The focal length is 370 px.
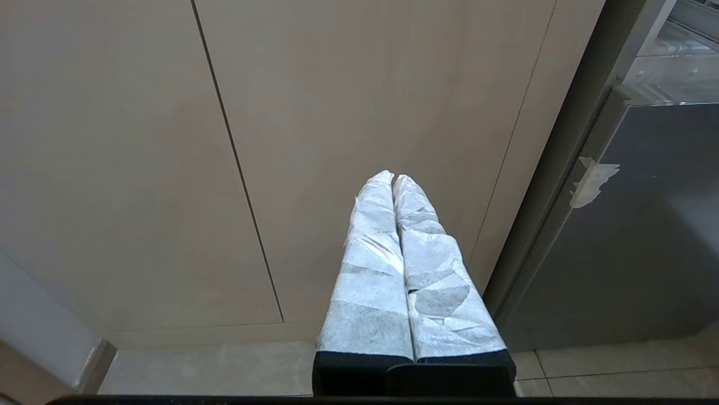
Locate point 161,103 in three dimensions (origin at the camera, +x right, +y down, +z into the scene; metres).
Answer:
(-0.279, -0.145, 0.511)

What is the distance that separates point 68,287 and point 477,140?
2.959 feet

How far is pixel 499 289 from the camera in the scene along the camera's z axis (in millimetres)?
882

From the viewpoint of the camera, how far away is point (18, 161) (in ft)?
1.836

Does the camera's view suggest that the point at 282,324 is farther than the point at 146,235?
Yes

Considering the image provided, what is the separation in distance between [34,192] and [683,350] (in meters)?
1.570

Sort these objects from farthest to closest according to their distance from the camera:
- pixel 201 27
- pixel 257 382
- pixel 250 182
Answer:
1. pixel 257 382
2. pixel 250 182
3. pixel 201 27

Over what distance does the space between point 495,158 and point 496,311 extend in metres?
0.458

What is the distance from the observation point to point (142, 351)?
101.4 cm

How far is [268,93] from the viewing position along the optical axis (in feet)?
1.693

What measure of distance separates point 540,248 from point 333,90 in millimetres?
499

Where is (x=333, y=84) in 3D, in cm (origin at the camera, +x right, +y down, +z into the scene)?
(-3.7, -17.2, 51.6)

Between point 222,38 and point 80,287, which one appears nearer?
point 222,38

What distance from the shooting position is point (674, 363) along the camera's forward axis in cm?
99.7

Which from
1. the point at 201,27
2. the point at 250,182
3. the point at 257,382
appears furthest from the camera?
the point at 257,382

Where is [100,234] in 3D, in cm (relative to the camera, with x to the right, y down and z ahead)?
(-48.9, 5.2, 68.4)

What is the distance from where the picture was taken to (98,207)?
637 millimetres

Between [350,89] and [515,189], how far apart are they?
0.374 metres

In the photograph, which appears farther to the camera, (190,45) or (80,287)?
(80,287)

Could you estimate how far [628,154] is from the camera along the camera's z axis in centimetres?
53.4

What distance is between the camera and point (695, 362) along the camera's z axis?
0.996 m

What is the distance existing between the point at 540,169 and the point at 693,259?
397 millimetres

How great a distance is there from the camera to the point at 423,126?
1.892 ft
